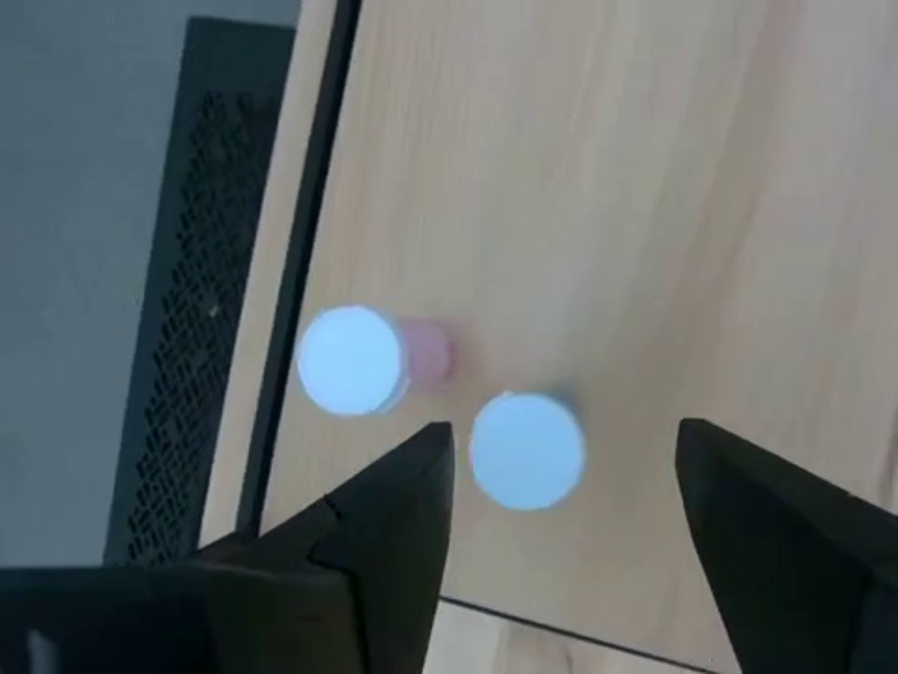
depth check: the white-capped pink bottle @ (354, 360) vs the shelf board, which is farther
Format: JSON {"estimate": "shelf board"}
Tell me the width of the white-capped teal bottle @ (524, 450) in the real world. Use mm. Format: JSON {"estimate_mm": 26}
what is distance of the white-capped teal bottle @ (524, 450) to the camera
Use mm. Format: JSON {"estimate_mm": 138}
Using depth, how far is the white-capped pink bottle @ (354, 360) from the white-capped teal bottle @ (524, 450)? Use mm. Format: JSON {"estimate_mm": 45}
